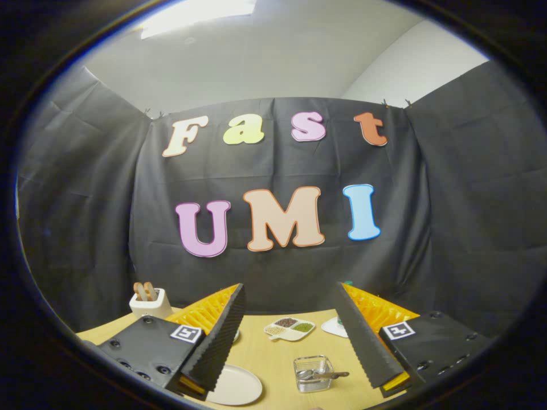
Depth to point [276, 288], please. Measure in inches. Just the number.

30.9

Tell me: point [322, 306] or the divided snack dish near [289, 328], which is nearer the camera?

divided snack dish near [289, 328]

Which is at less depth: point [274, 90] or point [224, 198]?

point [224, 198]

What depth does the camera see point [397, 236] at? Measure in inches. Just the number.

29.1

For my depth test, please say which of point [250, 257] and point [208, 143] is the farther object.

point [208, 143]

